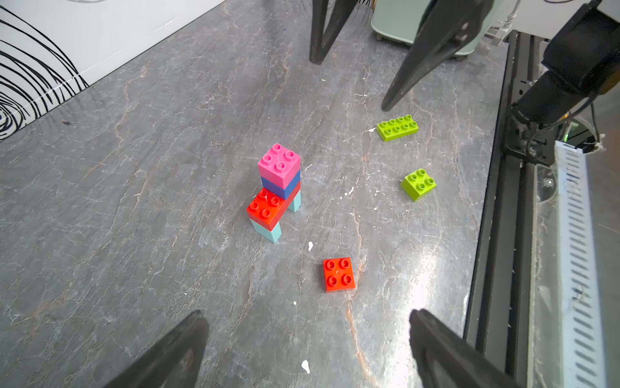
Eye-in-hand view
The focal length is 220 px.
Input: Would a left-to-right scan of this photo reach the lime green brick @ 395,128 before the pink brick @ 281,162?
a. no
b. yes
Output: a.
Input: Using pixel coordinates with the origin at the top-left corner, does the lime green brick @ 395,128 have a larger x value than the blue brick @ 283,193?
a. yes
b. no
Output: a.
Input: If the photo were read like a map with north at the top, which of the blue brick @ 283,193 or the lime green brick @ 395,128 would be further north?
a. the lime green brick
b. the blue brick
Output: a.
